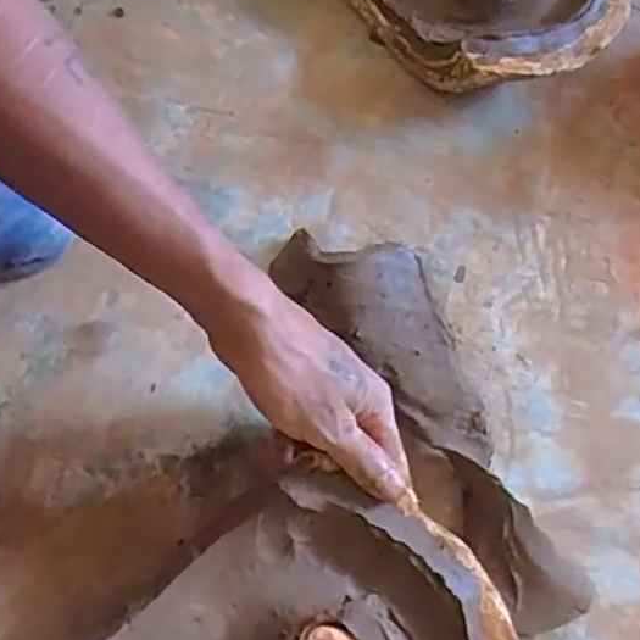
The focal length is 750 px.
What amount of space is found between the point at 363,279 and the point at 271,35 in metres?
0.236

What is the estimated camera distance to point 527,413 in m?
0.512

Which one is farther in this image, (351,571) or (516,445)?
(516,445)

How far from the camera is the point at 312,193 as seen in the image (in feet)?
1.821

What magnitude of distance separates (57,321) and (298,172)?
0.665ft

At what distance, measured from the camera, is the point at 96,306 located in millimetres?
516

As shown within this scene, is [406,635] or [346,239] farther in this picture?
[346,239]

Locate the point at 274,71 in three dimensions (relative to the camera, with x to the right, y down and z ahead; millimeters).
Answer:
(-36, -199, 589)

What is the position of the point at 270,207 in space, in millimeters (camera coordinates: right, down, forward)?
(-37, -83, 552)

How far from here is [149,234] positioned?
14.70 inches

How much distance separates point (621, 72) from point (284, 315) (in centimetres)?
39.3

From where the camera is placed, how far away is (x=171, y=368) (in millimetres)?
508

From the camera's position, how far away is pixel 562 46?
542mm

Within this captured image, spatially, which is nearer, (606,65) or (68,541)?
(68,541)

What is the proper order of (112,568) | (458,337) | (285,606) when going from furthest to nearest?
(458,337) → (112,568) → (285,606)

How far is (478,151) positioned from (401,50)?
0.102 meters

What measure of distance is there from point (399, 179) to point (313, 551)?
10.79 inches

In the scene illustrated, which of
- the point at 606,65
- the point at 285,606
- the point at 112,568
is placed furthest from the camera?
the point at 606,65

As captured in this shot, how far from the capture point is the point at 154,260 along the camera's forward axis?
1.257 ft

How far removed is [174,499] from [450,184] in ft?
0.979

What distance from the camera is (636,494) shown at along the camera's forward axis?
0.500 meters

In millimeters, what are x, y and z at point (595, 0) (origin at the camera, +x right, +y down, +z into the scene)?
(210, -244, 562)

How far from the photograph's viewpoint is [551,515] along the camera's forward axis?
0.493 metres
